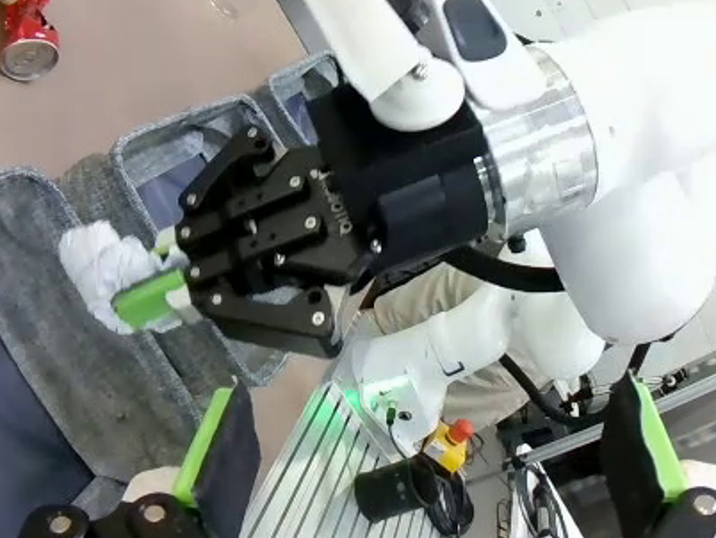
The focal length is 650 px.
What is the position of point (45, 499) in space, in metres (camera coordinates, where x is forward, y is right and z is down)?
(0.360, -0.198, 0.147)

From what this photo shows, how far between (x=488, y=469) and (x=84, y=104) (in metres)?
1.06

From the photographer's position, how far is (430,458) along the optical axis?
1121 millimetres

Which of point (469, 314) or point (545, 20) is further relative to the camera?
point (545, 20)

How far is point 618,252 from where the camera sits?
351mm

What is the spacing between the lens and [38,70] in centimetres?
48.5

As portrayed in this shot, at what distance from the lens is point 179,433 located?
16.17 inches

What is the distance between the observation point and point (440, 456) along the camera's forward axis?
1118mm

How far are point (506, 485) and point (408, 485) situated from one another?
41.2 cm

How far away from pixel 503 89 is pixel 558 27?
342.7cm

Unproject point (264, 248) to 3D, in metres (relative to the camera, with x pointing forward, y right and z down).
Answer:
(0.283, -0.041, -0.009)

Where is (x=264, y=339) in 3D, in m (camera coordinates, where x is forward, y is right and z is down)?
(0.279, -0.041, 0.031)

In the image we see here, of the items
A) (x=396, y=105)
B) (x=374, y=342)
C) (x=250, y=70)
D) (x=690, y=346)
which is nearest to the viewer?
(x=396, y=105)

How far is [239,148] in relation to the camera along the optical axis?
1.040 ft

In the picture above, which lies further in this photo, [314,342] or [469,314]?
[469,314]

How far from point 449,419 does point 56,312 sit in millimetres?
876

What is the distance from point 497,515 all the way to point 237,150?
42.90 inches

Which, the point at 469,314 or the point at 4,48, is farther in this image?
the point at 469,314

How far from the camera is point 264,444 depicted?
0.58 m

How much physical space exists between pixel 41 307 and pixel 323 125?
0.844ft

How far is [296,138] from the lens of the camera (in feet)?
2.52

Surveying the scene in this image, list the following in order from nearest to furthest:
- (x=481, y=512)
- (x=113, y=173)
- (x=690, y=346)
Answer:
(x=113, y=173) < (x=481, y=512) < (x=690, y=346)

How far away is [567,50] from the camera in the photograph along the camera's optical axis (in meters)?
0.29
